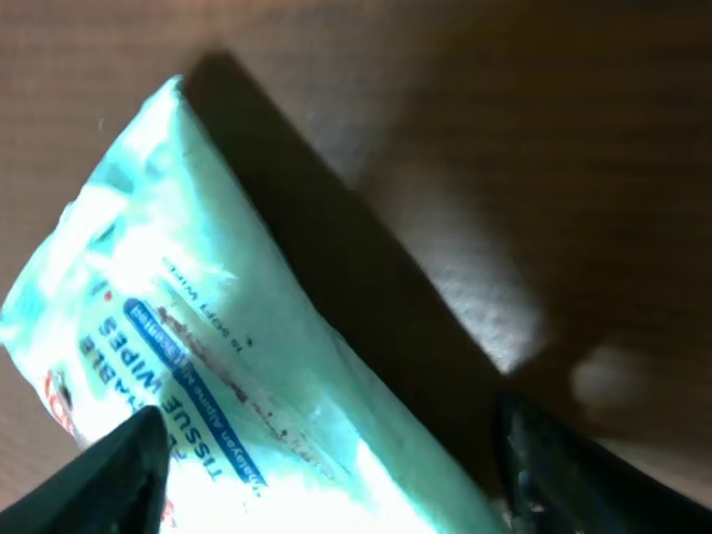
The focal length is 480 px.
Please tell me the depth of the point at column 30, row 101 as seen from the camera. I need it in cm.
10.9
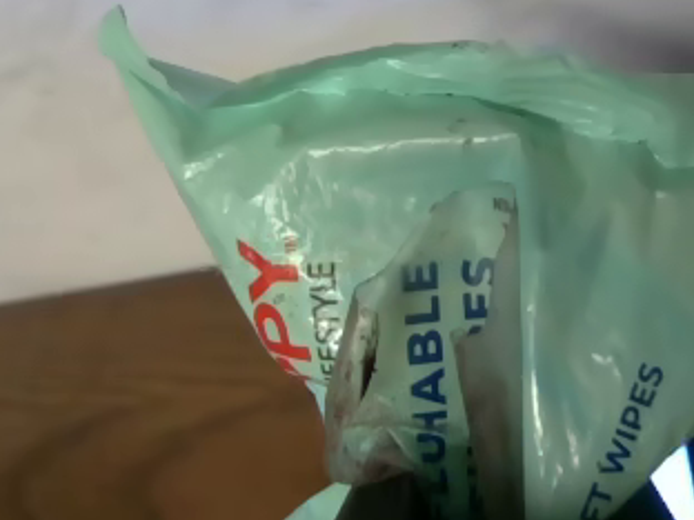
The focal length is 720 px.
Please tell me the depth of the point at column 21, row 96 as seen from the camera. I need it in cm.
27.6
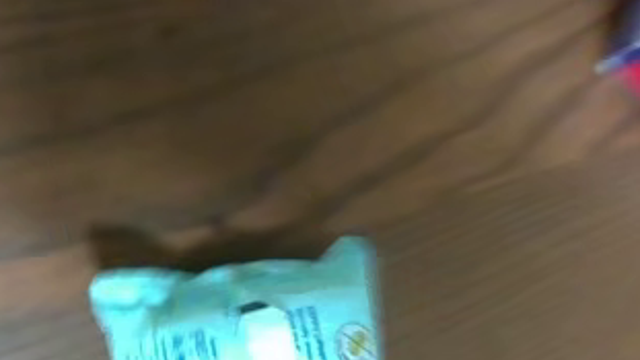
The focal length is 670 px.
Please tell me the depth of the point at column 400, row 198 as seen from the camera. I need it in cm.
24.2
